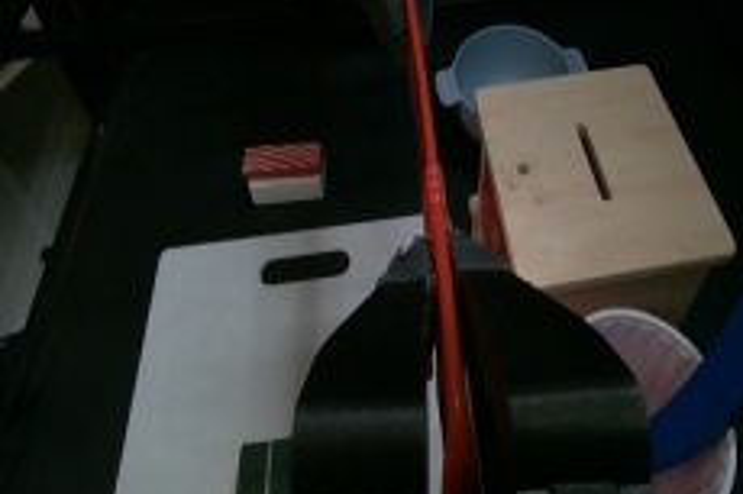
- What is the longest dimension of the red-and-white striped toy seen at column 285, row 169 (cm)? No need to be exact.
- 8 centimetres.
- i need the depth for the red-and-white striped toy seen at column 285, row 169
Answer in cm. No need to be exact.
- 49 centimetres.
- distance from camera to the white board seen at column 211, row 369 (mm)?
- 414 millimetres.
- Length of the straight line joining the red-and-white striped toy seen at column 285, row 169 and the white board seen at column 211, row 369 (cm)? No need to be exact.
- 16 centimetres.
